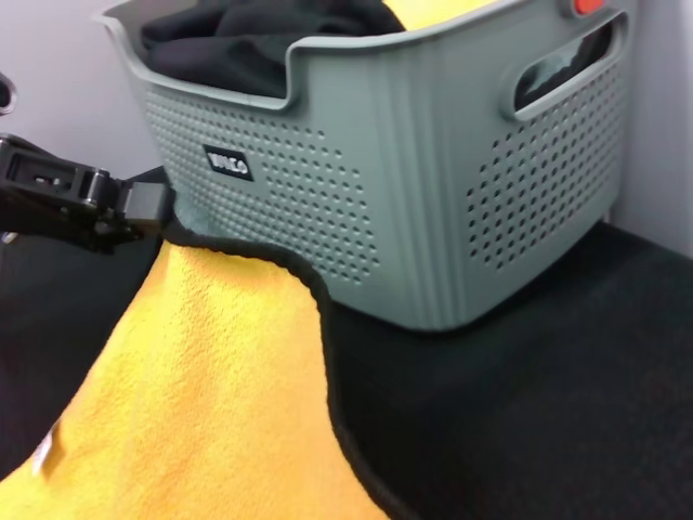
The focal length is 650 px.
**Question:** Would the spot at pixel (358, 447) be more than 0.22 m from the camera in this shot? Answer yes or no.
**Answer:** yes

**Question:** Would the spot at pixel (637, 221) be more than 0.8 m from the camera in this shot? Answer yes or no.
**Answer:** no

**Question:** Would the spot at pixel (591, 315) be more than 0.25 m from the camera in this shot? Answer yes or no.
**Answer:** yes

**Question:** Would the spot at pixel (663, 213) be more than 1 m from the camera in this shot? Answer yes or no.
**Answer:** no

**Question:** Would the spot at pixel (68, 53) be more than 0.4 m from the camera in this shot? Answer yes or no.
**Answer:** yes

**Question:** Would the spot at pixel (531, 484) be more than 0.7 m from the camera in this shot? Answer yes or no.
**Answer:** no

